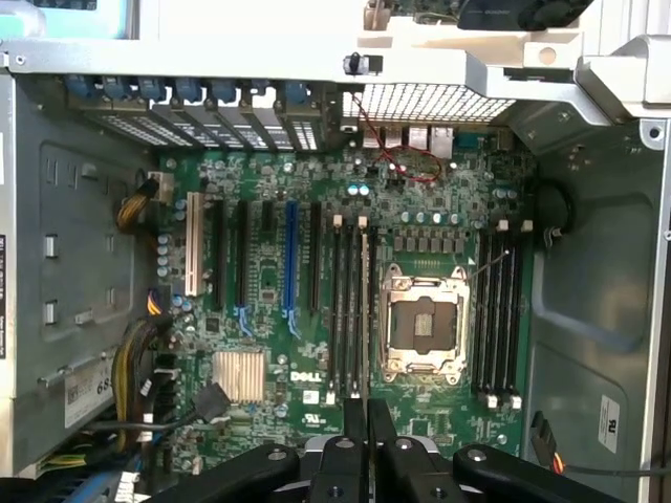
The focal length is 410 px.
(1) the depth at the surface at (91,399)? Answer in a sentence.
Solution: In this image, the depth of the surface at (91,399) is roughly 28.4cm.
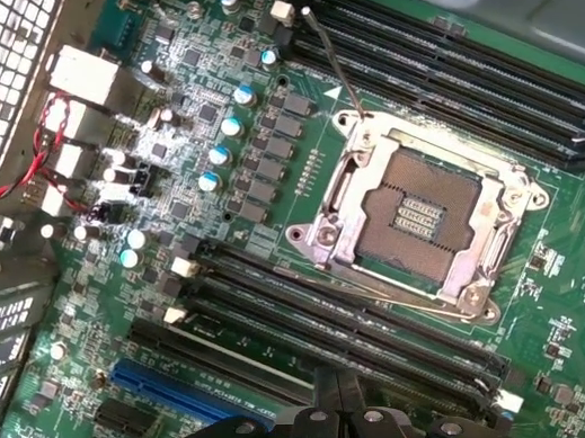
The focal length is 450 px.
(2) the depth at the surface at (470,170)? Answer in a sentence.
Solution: In this image, the depth of the surface at (470,170) is roughly 19.2cm.
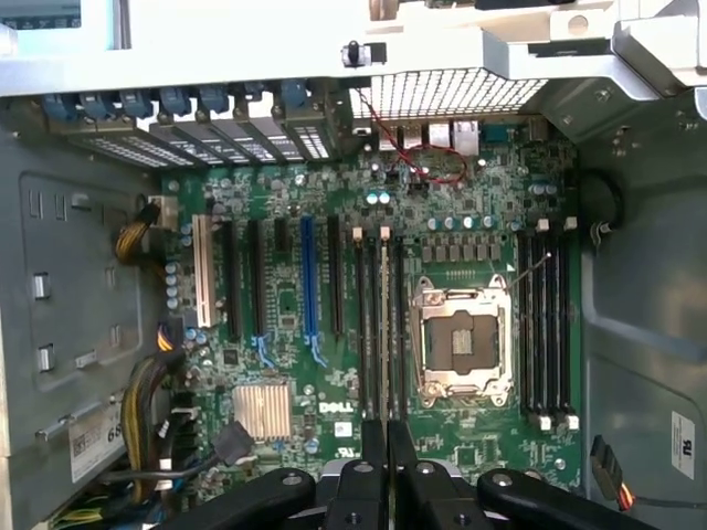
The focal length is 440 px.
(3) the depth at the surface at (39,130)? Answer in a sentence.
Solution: In this image, the depth of the surface at (39,130) is roughly 22.6cm.
